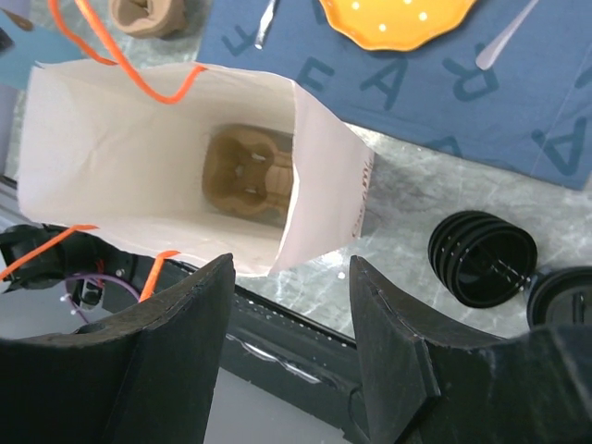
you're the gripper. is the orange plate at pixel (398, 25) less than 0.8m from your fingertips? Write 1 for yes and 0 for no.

1

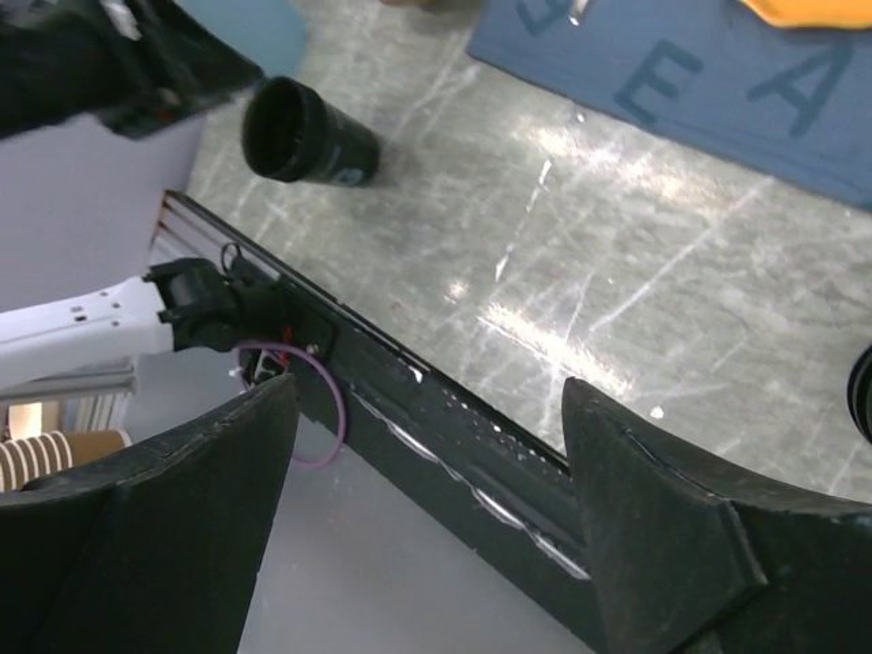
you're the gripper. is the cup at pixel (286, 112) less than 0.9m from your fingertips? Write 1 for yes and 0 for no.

1

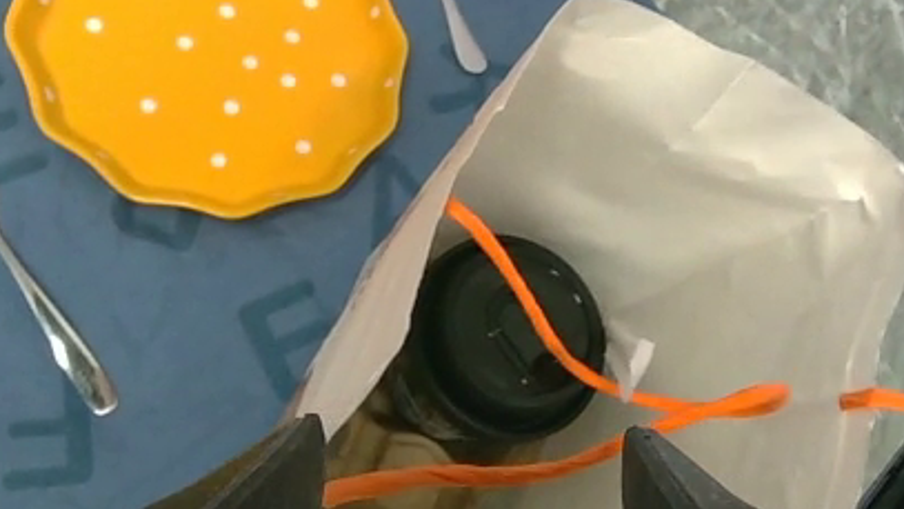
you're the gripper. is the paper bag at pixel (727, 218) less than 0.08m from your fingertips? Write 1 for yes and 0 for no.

0

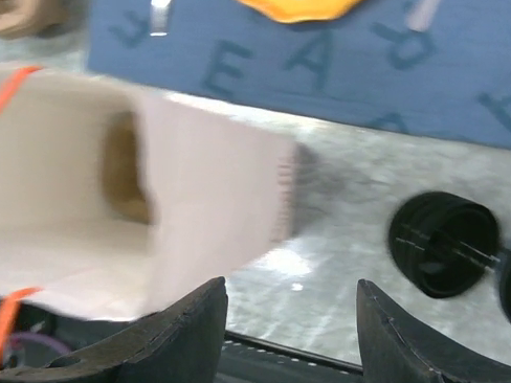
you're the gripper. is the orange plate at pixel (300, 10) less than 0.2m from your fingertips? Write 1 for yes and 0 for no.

0

